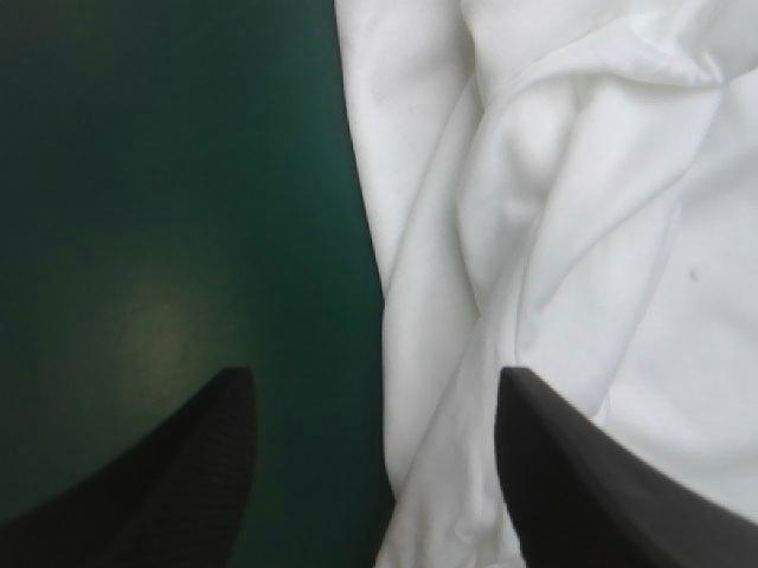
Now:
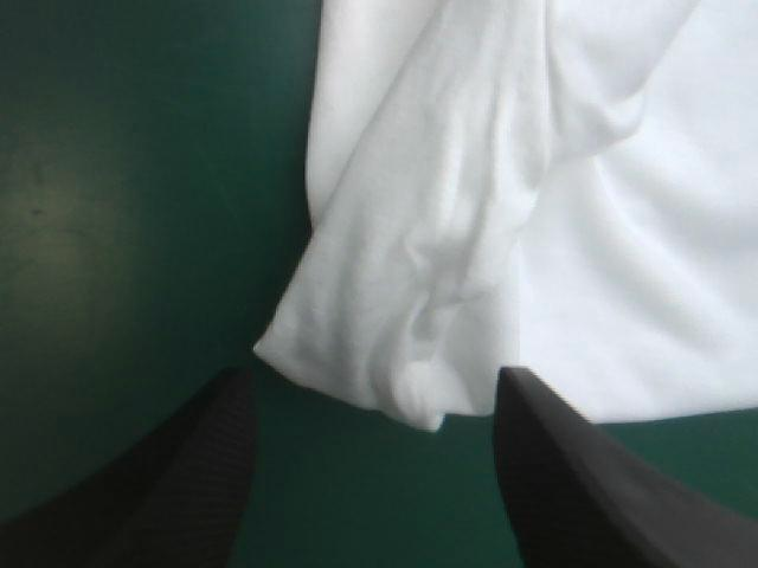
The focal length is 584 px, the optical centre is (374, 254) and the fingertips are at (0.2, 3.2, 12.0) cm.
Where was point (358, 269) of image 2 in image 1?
[427, 543]
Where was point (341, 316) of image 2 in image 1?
out of view
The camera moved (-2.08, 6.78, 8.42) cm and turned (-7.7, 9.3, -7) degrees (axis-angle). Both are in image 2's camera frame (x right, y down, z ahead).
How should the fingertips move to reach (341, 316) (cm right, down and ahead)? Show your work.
In image 1: out of view, so can't triangulate
Depth ≈ 15.3 cm
Right of the camera = (x - centre x) × depth / focal length = (341 - 374) × 15.3 / 584 = -0.9 cm
Down from the camera = (y - centre y) × depth / focal length = (316 - 254) × 15.3 / 584 = 1.6 cm
From the fingertips = (right, down, depth) - fingertips = (-0.9, 1.6, 15.3) - (0.2, 3.2, 12.0) = (-1.1, -1.6, 3.3) cm
Would the fingertips close on that exact spot? no
